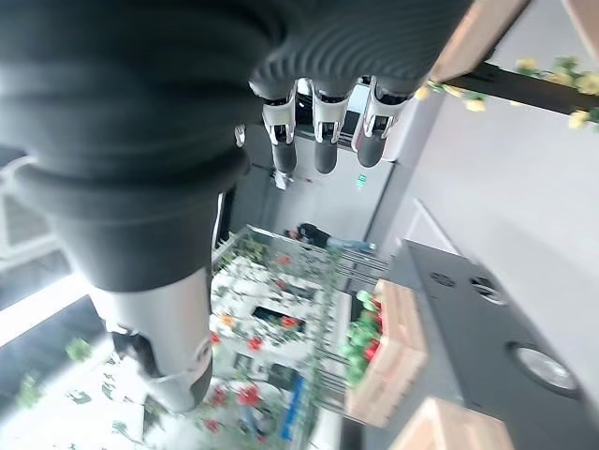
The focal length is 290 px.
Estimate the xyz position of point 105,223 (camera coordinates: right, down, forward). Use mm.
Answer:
(-37, -3, 61)

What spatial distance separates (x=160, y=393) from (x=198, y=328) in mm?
28

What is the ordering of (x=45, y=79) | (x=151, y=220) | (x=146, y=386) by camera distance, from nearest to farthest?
(x=45, y=79) < (x=151, y=220) < (x=146, y=386)

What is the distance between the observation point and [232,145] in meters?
0.06

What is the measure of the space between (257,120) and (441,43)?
4.6 centimetres

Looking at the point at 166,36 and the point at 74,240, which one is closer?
the point at 166,36

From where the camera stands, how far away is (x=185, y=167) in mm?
58

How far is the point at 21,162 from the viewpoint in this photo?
0.06 meters

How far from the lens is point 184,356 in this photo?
0.317 ft

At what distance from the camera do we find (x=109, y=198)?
0.06 meters

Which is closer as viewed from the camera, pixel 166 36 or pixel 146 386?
pixel 166 36

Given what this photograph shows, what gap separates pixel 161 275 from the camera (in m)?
0.07

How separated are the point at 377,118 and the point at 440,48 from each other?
68mm

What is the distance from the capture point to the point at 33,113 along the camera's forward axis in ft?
0.15

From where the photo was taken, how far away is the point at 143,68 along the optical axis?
0.04 meters

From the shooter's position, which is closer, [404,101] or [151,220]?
[151,220]

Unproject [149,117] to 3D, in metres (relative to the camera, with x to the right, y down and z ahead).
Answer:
(-0.022, -0.019, 0.047)

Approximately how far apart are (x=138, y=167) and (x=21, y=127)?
1.8 centimetres

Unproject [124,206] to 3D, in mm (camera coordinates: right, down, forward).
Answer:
(-31, -6, 56)

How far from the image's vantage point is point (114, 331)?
87mm

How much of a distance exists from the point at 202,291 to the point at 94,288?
2.8 centimetres

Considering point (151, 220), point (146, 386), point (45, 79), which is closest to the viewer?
point (45, 79)

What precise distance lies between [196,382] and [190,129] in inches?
3.50
